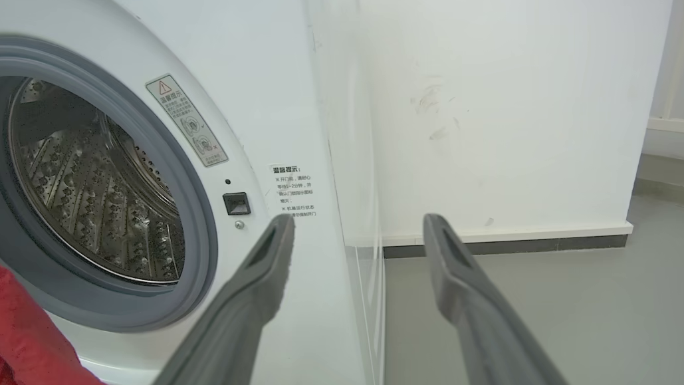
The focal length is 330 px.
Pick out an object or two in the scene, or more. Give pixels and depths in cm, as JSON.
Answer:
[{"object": "dark skirting strip", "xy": [502, 245], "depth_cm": 94.2}]

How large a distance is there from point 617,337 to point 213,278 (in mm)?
806

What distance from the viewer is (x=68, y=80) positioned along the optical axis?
0.939 ft

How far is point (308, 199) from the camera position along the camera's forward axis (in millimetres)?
283

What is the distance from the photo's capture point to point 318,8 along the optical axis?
256 mm

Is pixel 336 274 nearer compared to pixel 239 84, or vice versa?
pixel 239 84

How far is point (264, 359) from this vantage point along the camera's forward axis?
376 millimetres

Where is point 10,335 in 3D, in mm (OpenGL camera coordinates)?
(-251, -108, -240)

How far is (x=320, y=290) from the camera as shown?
32.2 cm

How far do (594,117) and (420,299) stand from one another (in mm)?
630

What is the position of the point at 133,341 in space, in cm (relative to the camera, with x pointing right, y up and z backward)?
(-27.5, -19.6, -42.8)

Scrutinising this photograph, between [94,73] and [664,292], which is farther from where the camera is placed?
[664,292]

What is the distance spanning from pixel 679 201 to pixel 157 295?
60.58 inches

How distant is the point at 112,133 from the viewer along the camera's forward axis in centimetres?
73.1

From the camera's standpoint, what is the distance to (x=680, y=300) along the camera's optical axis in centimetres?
69.1

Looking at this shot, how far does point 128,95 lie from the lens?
287 millimetres

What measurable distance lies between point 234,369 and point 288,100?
0.215 meters

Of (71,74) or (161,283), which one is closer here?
(71,74)
